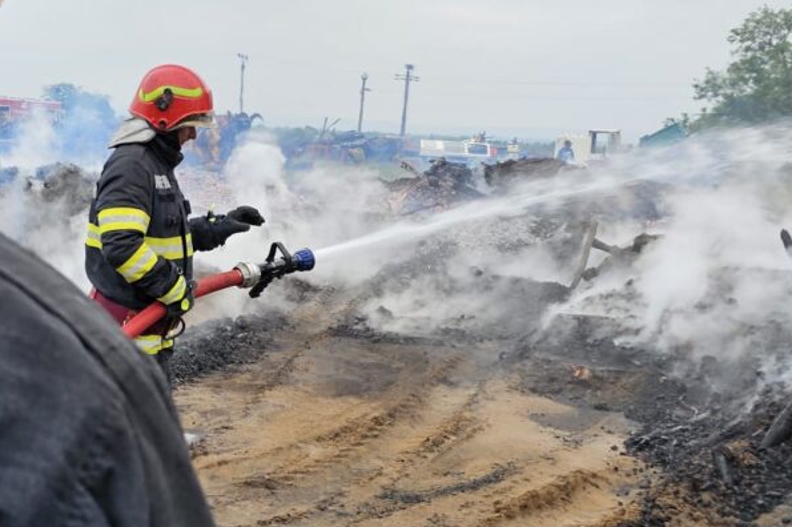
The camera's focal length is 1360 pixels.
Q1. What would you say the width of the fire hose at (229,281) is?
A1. roughly 6 cm

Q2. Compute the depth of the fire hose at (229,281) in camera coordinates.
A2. About 456 cm.

